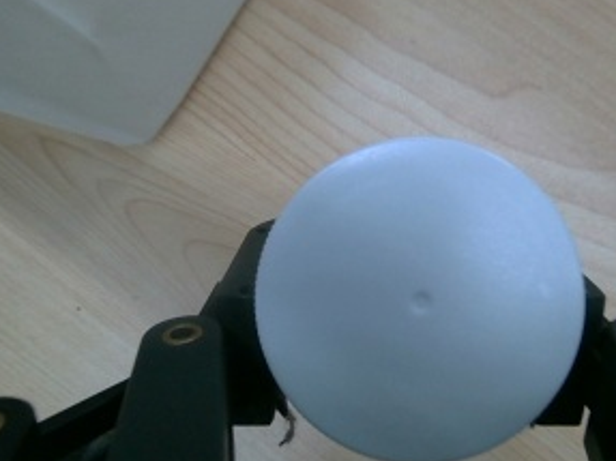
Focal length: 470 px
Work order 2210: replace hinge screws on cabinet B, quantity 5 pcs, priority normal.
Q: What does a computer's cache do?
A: A cache keeps frequently used data close at hand so it can be accessed faster.
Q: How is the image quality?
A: The image is a little soft and grainy, with dim, cool lighting.
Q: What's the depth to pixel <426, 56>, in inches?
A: 6.9 inches
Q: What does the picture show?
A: A black gripper is around a round, pale bluish-white object above a light wood-grain surface, with part of a pale object in the top left corner.
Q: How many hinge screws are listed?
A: The work order lists 5 pcs of hinge screws.
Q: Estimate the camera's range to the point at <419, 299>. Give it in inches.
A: 2.6 inches
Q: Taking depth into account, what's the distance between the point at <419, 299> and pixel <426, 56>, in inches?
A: 5.4 inches
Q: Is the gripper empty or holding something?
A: Holding something
